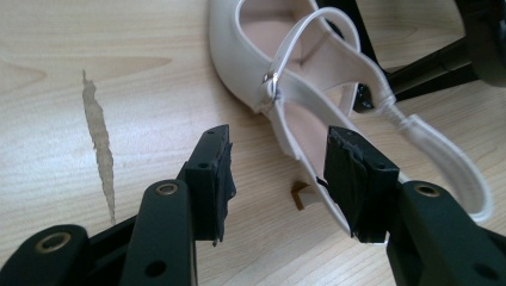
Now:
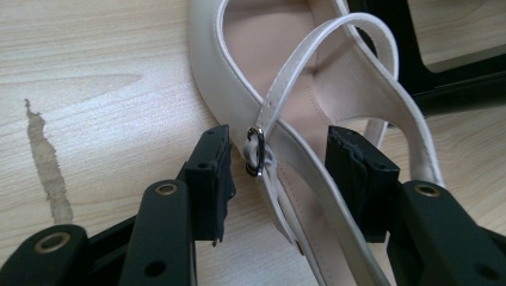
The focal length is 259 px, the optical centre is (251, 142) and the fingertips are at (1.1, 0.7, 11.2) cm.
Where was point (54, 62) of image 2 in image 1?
[106, 45]
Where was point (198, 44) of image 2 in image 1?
[218, 34]
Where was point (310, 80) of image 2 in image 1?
[298, 68]
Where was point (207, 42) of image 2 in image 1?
[226, 30]
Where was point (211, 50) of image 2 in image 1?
[230, 35]
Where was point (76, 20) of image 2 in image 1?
[124, 18]
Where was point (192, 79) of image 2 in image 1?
[211, 64]
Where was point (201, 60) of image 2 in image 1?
[220, 47]
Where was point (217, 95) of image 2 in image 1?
[233, 72]
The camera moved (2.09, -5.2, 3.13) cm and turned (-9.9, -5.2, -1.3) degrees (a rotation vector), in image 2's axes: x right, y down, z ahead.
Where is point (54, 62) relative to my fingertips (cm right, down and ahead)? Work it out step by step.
Match in image 1: (106, 45)
Lens distortion: small
Without the rotation = (106, 45) rotated by (9.9, 5.2, 1.3) degrees = (128, -7)
Shift in x = 128 - 54 = 74 px
Pixels from centre = 128 - 251 = -123 px
Depth = (focal length * move right - pixels from centre * move ahead) / shift = (259 * 2.09 - (-123) * 3.13) / 74 = (541.31 - (-384.99)) / 74 = 926.3 / 74 = 12.5 cm
Right of the camera = (x - centre x) * depth / focal length = (54 - 251) * 12.5 / 259 = -9.5 cm
Down from the camera = (y - centre y) * depth / focal length = (62 - 142) * 12.5 / 259 = -3.9 cm
From the fingertips = (right, down, depth) - fingertips = (-9.5, -3.9, 12.5) - (1.1, 0.7, 11.2) = (-10.6, -4.6, 1.3) cm
Would closing now pinch that exact spot? no
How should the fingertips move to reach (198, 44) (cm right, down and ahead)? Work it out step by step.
Match in image 1: (218, 34)
Lens distortion: small
Without the rotation = (218, 34) rotated by (9.9, 5.2, 1.3) degrees = (243, -23)
Shift in y = -23 - 44 = -67 px
Pixels from centre = -23 - 142 = -165 px
Depth = (focal length * move down - pixels from centre * move ahead) / shift = (259 * (-5.2) - (-165) * 3.13) / (-67) = (-1346.8 - (-516.45)) / (-67) = -830.35 / (-67) = 12.4 cm
Right of the camera = (x - centre x) * depth / focal length = (198 - 251) * 12.4 / 259 = -2.5 cm
Down from the camera = (y - centre y) * depth / focal length = (44 - 142) * 12.4 / 259 = -4.7 cm
From the fingertips = (right, down, depth) - fingertips = (-2.5, -4.7, 12.4) - (1.1, 0.7, 11.2) = (-3.6, -5.4, 1.2) cm
Would closing now pinch that exact spot? no
